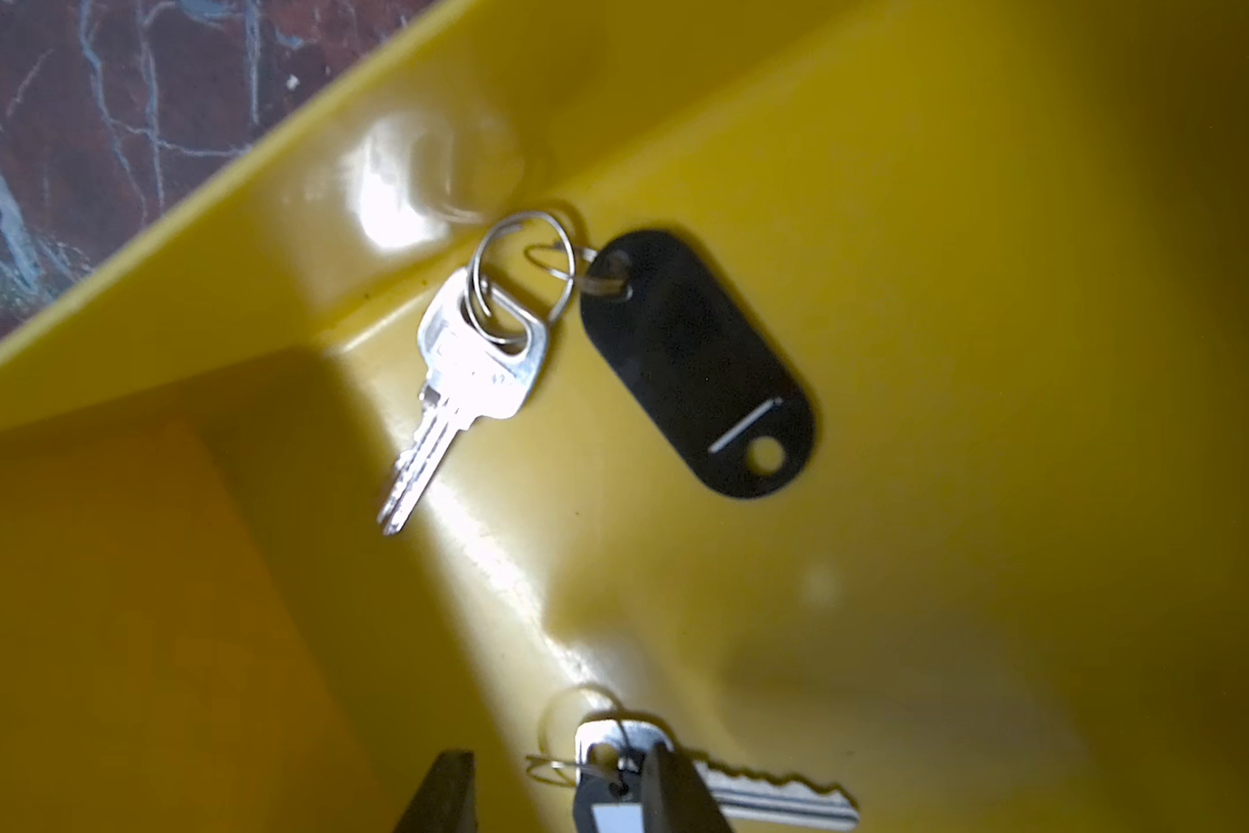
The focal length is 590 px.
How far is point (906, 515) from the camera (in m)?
0.101
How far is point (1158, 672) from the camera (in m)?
0.097
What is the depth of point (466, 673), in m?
0.126
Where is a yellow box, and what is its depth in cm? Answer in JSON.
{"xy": [1029, 155], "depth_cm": 8.9}
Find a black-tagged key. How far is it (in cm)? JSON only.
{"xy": [673, 334], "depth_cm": 10.3}
